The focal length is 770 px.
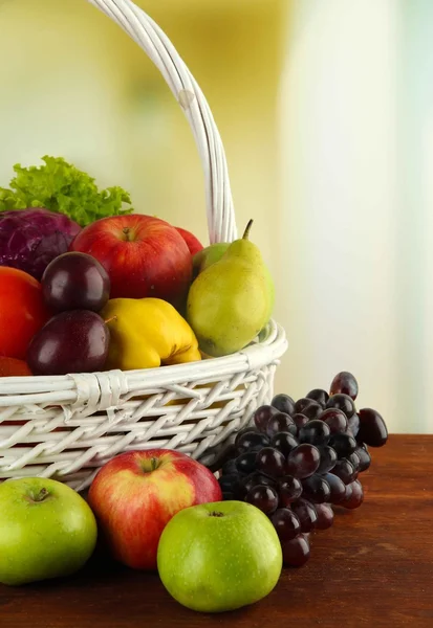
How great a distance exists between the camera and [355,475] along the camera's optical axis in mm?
826

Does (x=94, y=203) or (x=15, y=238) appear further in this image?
(x=94, y=203)

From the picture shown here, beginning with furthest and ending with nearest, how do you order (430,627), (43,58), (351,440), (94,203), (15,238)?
(43,58), (94,203), (15,238), (351,440), (430,627)

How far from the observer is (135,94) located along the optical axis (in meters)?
2.20

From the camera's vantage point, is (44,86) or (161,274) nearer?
(161,274)

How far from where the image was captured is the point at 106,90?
2176 mm

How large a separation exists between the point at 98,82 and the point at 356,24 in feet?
2.55

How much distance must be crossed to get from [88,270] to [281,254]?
1551mm

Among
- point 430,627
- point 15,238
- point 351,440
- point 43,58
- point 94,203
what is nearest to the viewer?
point 430,627

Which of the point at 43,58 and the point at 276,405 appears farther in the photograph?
the point at 43,58

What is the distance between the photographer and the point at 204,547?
23.5 inches

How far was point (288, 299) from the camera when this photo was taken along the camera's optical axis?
7.48 feet

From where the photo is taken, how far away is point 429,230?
2.24 m

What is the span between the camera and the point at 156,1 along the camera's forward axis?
7.30 feet

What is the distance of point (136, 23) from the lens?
0.94 metres

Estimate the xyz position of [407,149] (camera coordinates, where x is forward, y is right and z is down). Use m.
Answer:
(2.24, 0.56, -0.48)

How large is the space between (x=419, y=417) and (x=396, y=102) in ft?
3.05

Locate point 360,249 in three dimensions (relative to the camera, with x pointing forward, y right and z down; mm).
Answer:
(2244, 420, -189)

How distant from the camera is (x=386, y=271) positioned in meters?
2.24

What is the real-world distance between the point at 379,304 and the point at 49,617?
1.77 meters

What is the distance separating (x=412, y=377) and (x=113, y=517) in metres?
1.69

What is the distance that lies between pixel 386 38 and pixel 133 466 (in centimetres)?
189

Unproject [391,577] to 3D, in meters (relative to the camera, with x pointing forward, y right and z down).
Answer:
(0.68, 0.16, 0.23)
